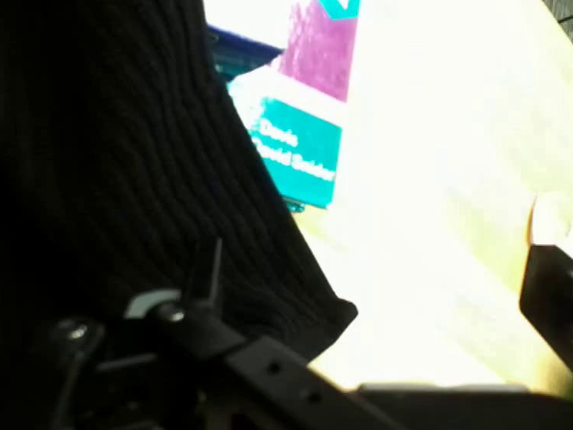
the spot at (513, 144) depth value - 36.5 cm
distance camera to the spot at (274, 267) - 21.2 cm
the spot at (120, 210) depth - 16.1 cm
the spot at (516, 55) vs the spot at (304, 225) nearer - the spot at (304, 225)
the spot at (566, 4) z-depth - 239.7 cm
